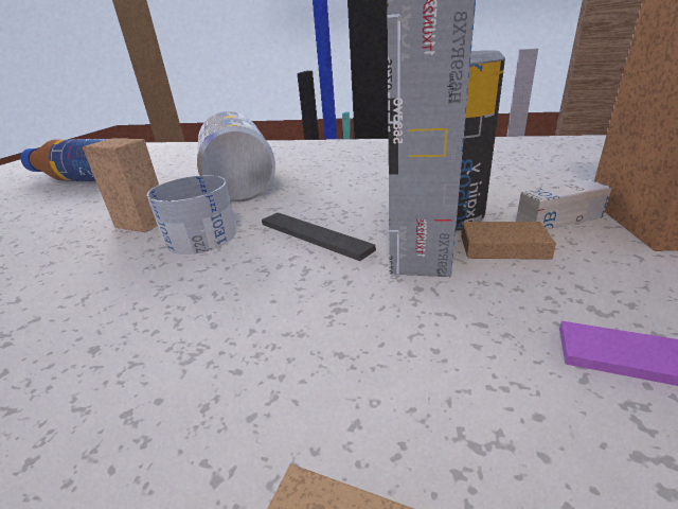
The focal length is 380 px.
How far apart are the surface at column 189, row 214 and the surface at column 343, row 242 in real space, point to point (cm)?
roughly 11.5 centimeters

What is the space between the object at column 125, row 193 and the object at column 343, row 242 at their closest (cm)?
roughly 9.7 centimeters

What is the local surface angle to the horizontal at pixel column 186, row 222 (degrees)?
roughly 89°

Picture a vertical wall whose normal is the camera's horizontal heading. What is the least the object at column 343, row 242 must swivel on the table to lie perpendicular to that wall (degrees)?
roughly 46°

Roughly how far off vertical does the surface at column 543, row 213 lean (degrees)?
roughly 0°

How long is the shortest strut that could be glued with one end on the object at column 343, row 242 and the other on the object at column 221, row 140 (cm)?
roughly 5.4 centimeters

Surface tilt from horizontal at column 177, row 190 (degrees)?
roughly 89°

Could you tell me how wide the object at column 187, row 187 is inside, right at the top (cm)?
roughly 5.7 centimeters

